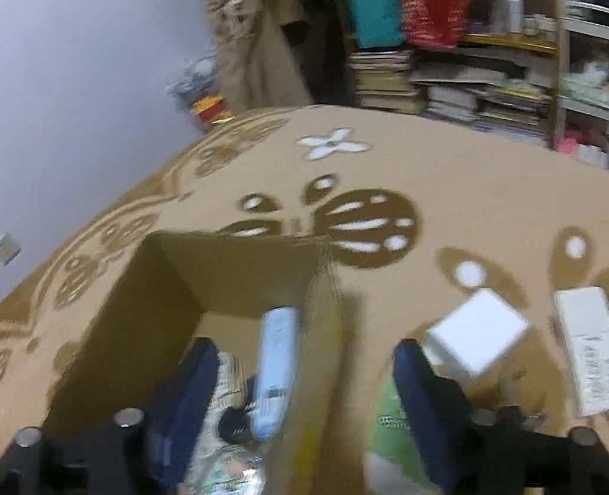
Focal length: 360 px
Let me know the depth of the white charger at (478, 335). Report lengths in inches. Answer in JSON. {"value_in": 9.1}
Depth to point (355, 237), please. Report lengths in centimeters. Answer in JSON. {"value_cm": 35.2}
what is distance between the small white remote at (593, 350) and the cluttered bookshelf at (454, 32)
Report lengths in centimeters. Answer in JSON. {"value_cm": 90.1}
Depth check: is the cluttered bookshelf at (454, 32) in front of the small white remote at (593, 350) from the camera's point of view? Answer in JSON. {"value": false}
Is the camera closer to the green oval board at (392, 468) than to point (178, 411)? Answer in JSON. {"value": false}
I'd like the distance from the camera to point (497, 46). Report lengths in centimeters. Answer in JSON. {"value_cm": 83.6}
